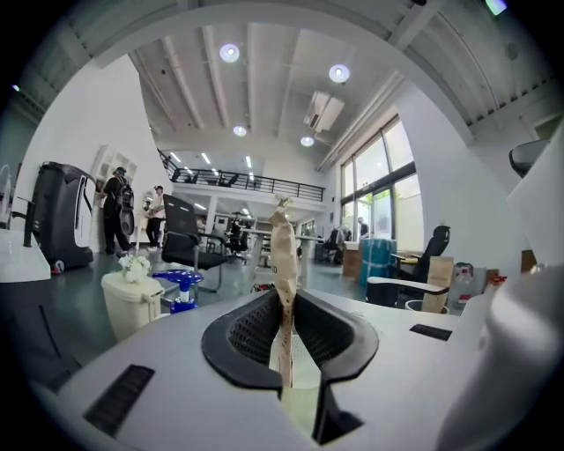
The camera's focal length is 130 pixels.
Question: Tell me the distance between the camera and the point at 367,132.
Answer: ~11.2 feet

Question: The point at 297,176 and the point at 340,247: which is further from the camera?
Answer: the point at 297,176

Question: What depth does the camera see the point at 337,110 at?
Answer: ~11.1 feet

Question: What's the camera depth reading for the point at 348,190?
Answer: ~16.7 feet

